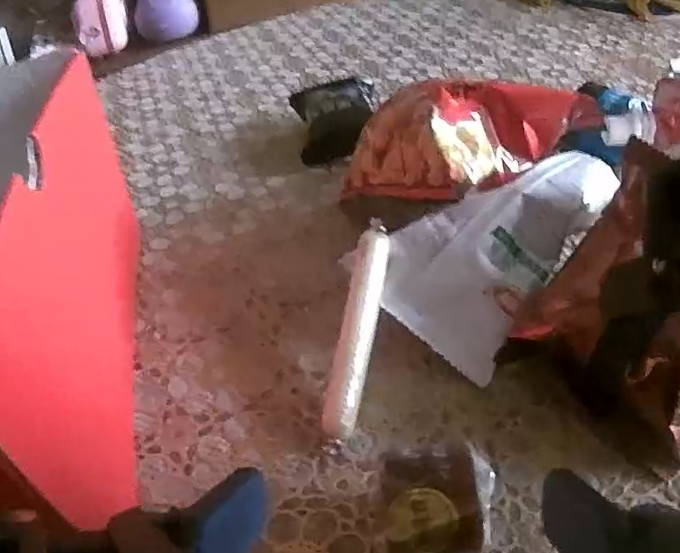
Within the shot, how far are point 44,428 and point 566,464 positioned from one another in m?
0.163

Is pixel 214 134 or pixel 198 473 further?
pixel 214 134

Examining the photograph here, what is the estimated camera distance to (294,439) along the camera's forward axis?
0.707 ft

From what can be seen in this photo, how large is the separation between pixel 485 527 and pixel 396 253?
0.116 m

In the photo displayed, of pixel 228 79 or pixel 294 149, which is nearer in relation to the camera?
pixel 294 149

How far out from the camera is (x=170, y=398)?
0.236 m

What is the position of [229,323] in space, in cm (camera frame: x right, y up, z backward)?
(-4.8, -2.0, -26.5)

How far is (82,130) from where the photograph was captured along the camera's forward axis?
241 millimetres

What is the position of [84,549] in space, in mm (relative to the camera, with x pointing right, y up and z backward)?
(-44, -44, -92)

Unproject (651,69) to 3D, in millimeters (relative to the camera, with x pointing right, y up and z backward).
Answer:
(248, 175, -444)

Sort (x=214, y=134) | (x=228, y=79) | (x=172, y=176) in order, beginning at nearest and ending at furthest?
(x=172, y=176) < (x=214, y=134) < (x=228, y=79)

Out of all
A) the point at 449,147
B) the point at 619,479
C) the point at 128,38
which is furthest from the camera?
the point at 128,38

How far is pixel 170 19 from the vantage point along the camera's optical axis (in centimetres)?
150.5

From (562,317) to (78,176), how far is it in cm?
18.9

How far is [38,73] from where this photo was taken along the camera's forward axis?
25.8cm

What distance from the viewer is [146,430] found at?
0.741 feet

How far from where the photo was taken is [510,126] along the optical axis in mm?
262

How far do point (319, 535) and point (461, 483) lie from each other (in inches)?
2.07

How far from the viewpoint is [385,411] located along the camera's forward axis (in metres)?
0.221

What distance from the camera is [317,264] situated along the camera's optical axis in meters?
0.287

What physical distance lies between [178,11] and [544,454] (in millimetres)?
1588

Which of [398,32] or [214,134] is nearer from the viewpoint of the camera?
[214,134]

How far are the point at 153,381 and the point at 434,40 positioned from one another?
38.6 cm
